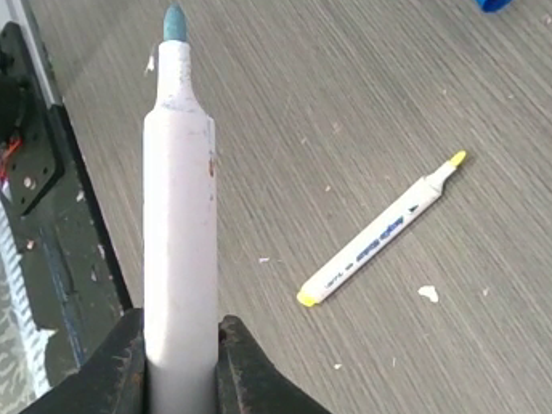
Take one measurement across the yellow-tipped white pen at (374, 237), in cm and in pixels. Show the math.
Physical span ≈ 11.2 cm
Opposite edges: (302, 303), (466, 155)
Apparent span = √((466 − 302)² + (303 − 155)²) = 221 px
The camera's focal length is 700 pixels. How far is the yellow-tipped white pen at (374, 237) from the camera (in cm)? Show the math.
Distance from the camera = focal length × physical span / apparent span = 700 × 11.2 / 221 = 35.5 cm
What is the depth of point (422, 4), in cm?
34.9
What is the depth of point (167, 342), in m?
0.109
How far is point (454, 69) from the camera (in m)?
0.331
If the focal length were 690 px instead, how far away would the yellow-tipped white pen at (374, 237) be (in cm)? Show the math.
Distance from the camera = focal length × physical span / apparent span = 690 × 11.2 / 221 = 35.0 cm
